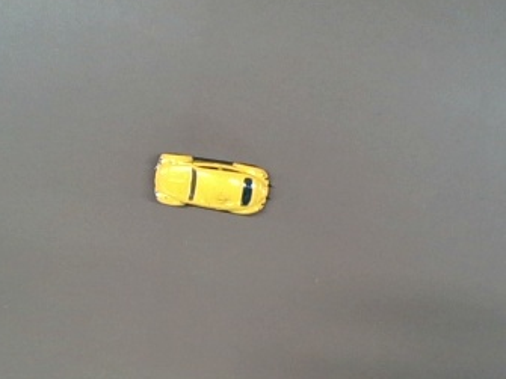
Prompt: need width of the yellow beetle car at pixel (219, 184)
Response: I'd estimate 44 mm.

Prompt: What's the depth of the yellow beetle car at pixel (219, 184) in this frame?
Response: The camera is 528 mm from the yellow beetle car at pixel (219, 184).

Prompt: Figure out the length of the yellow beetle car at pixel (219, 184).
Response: around 106 mm

